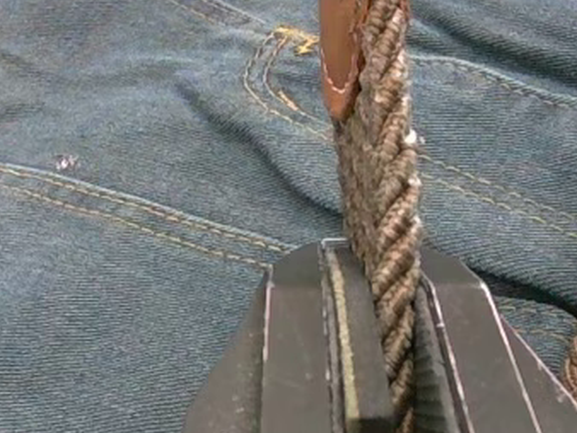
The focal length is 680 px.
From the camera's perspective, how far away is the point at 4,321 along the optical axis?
0.187 metres

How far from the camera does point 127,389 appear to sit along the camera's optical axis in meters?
0.164

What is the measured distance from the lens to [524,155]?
0.175 m

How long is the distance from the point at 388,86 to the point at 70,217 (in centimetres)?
15.4

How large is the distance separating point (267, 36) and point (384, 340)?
18.3cm

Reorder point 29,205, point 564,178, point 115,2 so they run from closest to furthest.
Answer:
point 564,178, point 29,205, point 115,2

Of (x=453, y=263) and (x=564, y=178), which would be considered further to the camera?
(x=564, y=178)

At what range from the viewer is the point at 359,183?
0.078m

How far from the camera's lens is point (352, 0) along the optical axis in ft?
0.256

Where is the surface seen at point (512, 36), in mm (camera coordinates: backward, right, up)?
(-204, 68, 54)

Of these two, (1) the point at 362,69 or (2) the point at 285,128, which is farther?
(2) the point at 285,128

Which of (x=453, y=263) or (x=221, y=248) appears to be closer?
(x=453, y=263)

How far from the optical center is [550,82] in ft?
0.633

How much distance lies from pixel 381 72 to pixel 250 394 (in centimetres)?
3.7

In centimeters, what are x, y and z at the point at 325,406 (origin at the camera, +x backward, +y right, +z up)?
(-6.0, 0.3, -1.7)

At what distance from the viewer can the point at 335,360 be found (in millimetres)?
65

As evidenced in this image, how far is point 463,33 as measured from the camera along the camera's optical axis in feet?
0.700

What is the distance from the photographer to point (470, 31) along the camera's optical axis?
211 millimetres

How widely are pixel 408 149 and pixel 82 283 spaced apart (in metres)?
0.140

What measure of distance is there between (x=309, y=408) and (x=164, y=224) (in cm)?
14.1

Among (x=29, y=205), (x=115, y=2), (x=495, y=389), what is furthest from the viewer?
(x=115, y=2)

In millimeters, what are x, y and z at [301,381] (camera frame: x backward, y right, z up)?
(-62, 1, -15)

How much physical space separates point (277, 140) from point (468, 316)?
138 mm
